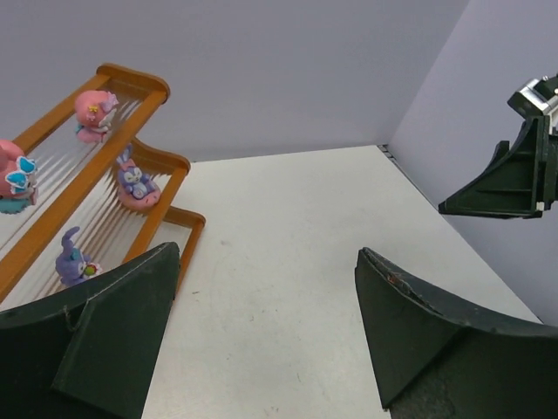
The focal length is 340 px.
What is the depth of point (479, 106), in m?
0.90
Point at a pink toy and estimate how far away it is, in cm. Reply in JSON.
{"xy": [96, 105], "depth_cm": 36.4}
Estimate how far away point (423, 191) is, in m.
1.10
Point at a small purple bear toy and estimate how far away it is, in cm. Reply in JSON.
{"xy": [76, 268], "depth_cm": 38.4}
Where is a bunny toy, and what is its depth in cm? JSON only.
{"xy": [18, 169], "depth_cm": 28.6}
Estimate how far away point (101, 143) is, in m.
0.40
